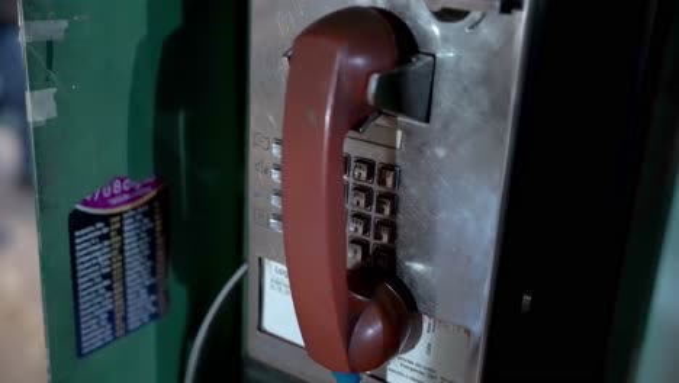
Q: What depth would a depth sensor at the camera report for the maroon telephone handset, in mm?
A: approximately 656 mm
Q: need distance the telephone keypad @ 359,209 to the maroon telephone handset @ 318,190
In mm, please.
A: approximately 55 mm
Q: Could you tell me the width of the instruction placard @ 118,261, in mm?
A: approximately 66 mm
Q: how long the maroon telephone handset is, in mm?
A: approximately 202 mm
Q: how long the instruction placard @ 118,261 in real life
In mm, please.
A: approximately 116 mm
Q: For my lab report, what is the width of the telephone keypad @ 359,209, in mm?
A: approximately 89 mm
